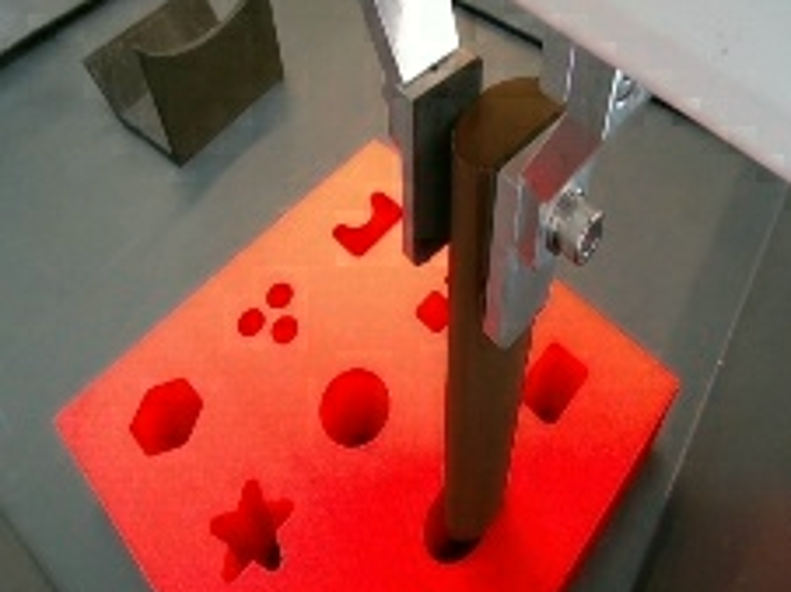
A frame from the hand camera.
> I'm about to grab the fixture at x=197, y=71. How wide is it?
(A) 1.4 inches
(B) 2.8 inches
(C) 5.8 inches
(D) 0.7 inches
(C) 5.8 inches
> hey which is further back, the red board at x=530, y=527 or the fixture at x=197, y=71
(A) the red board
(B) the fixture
(B) the fixture
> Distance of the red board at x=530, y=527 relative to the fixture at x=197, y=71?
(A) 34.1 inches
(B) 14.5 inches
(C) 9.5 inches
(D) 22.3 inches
(B) 14.5 inches
